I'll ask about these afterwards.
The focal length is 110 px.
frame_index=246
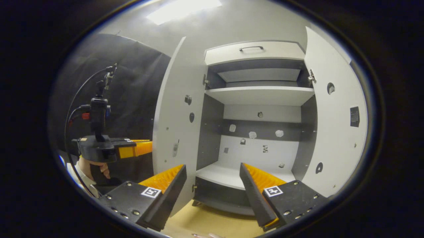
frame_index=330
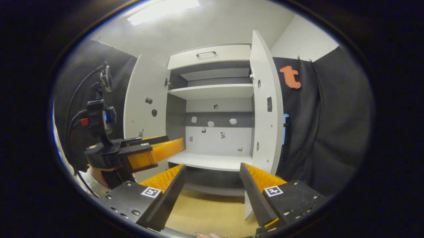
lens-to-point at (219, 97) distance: 72.6 centimetres
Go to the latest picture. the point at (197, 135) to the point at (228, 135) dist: 24.8 centimetres
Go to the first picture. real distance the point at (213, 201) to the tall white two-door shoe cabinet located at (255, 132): 56.8 centimetres
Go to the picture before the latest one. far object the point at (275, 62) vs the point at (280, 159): The point at (280, 159)
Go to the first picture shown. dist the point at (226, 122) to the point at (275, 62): 53.3 centimetres
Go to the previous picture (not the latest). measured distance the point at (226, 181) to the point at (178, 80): 52.6 centimetres
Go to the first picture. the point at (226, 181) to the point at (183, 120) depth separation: 5.9 centimetres
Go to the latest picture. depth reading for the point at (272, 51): 121.1 centimetres
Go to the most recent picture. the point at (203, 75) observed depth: 67.9 centimetres
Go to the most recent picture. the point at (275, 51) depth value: 110.2 centimetres
